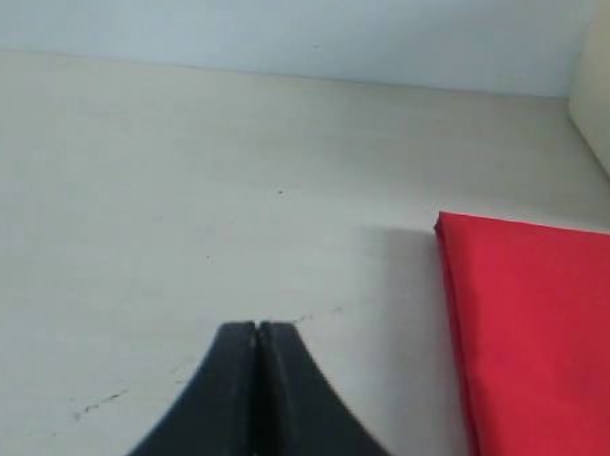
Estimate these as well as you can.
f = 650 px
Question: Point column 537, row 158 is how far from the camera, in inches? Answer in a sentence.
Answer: The distance from the camera to point column 537, row 158 is 22.9 in.

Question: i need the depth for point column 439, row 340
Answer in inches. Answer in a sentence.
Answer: Measured from the camera, point column 439, row 340 is 15.5 in away.

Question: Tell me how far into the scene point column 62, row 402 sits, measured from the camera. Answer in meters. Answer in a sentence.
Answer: Point column 62, row 402 lies at roughly 0.335 m from the camera.

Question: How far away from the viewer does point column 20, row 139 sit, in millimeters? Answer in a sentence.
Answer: Measured from the camera, point column 20, row 139 is 549 mm away.

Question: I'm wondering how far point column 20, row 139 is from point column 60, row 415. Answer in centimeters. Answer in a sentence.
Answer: As the crow flies, point column 60, row 415 to point column 20, row 139 is 30.5 cm.

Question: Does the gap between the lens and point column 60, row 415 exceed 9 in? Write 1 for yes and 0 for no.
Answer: 1

